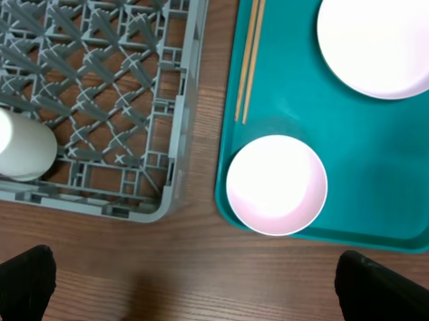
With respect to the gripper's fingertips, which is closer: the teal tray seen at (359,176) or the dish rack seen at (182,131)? The dish rack
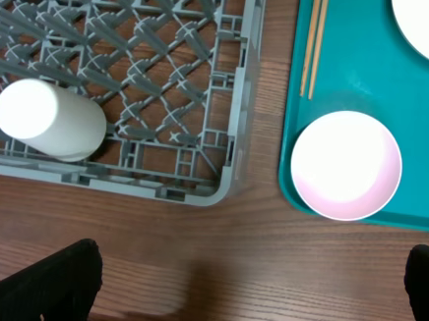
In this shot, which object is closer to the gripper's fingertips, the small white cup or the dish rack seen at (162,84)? The small white cup
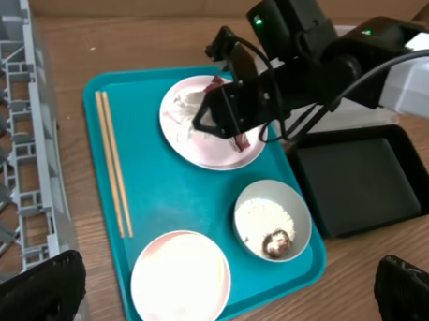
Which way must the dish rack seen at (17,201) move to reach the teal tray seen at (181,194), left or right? Right
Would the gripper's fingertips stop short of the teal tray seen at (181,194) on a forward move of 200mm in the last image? Yes
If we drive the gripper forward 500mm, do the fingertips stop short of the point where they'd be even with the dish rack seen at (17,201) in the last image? No
